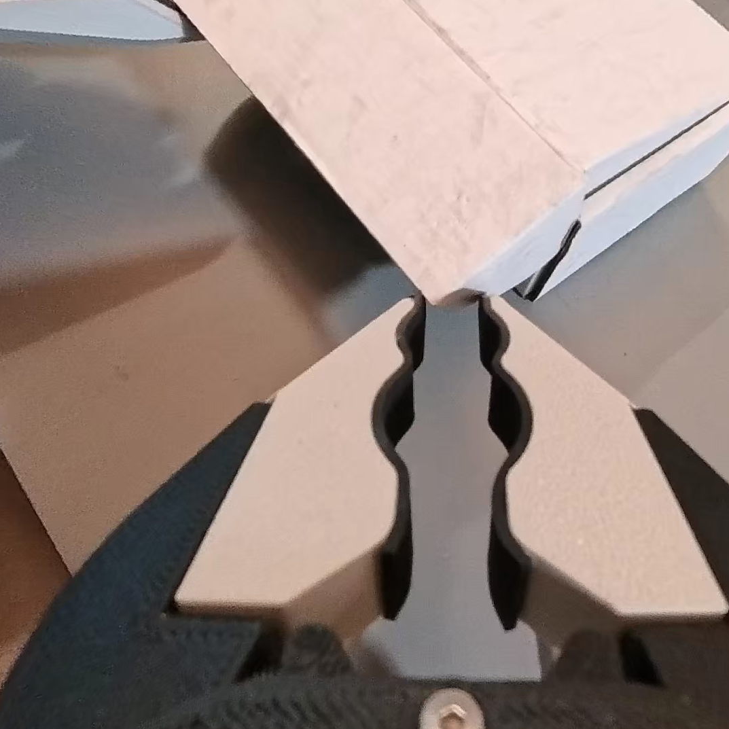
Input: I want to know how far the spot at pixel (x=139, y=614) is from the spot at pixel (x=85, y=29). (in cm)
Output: Looks like 16.5 centimeters.
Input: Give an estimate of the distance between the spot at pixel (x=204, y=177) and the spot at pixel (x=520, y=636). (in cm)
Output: Around 19.1 centimeters.
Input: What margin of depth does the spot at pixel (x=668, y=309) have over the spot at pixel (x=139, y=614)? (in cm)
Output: By about 12.3 centimeters.
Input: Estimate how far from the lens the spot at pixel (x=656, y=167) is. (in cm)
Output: 14.9 centimeters or so.
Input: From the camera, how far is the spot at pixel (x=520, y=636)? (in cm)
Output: It's 15.7 centimeters away.
